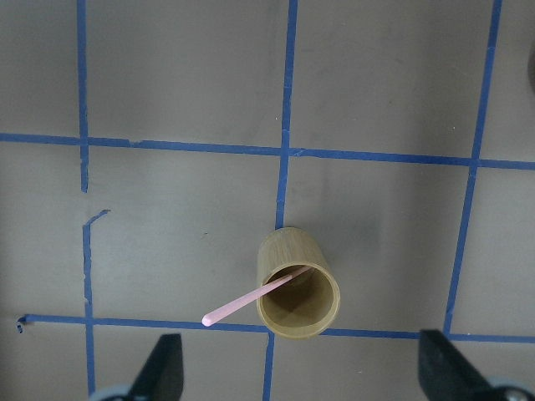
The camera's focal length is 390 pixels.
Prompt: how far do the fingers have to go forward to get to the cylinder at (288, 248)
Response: Roughly 254 mm ahead of the tips.

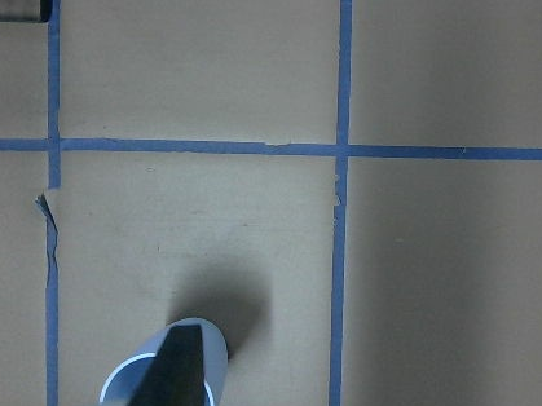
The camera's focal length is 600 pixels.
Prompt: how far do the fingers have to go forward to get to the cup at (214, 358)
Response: Roughly 276 mm ahead of the tips.

